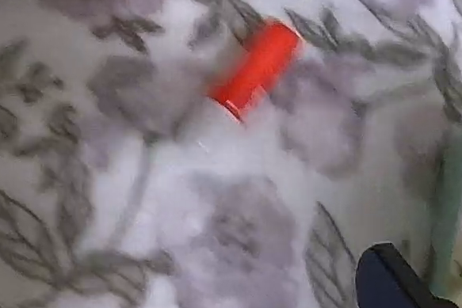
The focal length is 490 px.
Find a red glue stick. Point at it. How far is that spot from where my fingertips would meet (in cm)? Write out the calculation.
Where the fingertips would meet: at (158, 238), depth ≈ 13.1 cm
Red glue stick: at (254, 69), depth ≈ 21.2 cm
Ahead = object depth − fingertip depth = 21.2 − 13.1 = 8.1 cm
Right of the fingertips ≈ 4.2 cm
Down from the fingertips ≈ -5.4 cm
Straight-line distance = √(ahead² + right² + down²) = √(8.1² + 4.2² + (-5.4)²) = 10.6 cm
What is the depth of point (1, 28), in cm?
24.6
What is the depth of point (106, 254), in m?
0.20
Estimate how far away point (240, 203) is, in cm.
21.0
